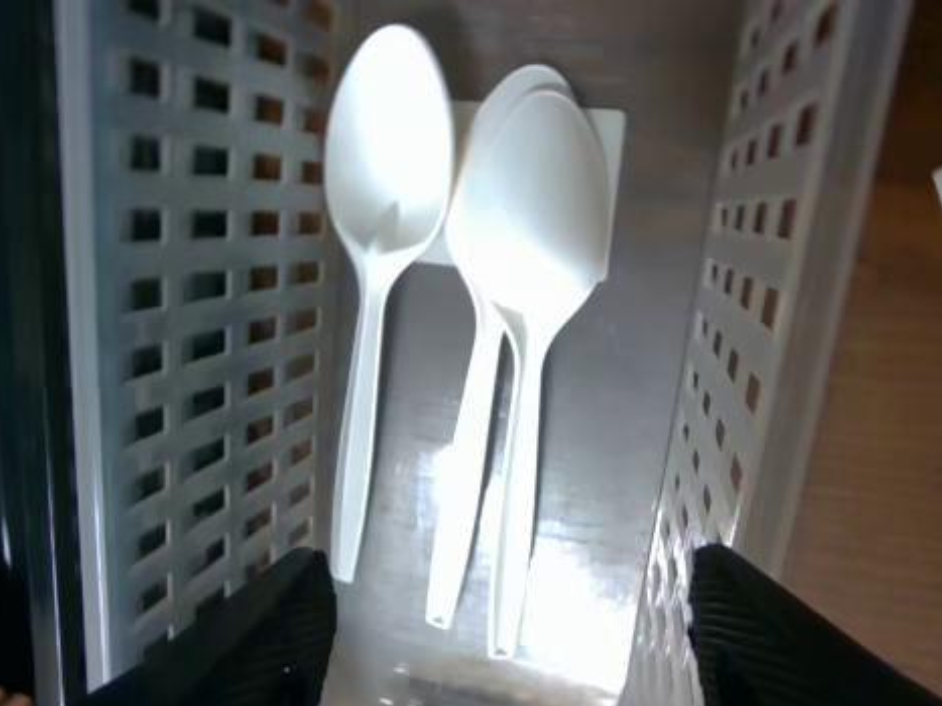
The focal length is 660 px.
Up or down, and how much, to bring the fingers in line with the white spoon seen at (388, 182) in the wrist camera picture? up by 41 mm
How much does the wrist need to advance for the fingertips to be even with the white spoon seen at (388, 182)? 112 mm
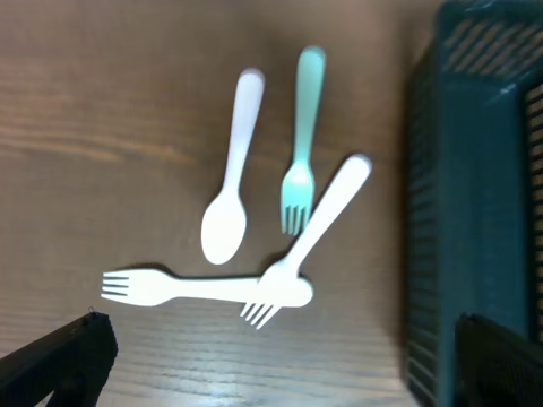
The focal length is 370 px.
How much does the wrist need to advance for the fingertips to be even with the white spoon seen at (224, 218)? 180 mm
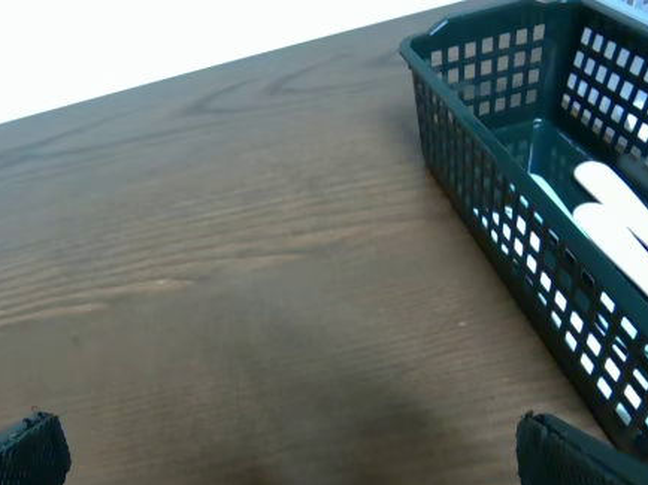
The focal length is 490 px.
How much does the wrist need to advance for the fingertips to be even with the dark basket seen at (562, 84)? 294 mm
